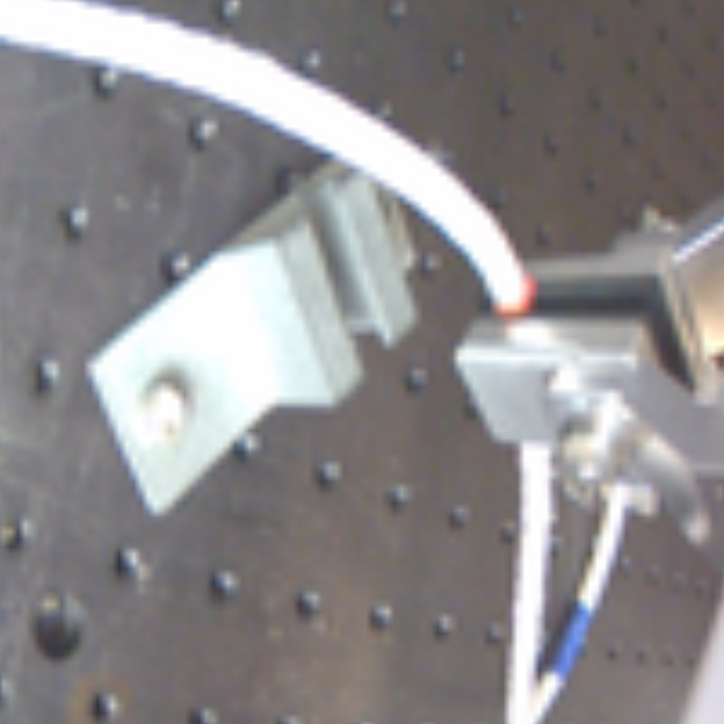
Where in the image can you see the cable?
(278, 97)

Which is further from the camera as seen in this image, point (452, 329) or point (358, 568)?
point (452, 329)

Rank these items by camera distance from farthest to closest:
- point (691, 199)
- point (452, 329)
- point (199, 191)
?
point (691, 199), point (452, 329), point (199, 191)

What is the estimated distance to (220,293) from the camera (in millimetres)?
166

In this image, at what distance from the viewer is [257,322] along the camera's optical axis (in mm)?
167

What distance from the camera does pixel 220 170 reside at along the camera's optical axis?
0.559 ft

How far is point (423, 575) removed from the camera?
0.691ft

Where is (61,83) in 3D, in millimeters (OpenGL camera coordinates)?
(-62, 44, -146)

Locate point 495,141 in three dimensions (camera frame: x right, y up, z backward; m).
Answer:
(0.042, 0.052, -0.233)

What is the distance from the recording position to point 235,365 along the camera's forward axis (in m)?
0.17

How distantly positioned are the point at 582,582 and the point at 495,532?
52 mm

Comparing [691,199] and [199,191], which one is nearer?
[199,191]

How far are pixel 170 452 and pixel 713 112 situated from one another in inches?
11.88

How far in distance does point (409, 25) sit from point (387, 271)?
71 millimetres

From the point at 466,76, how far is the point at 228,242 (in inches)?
3.68

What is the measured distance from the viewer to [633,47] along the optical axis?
291 mm

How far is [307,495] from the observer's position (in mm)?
186

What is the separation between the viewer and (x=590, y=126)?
267mm
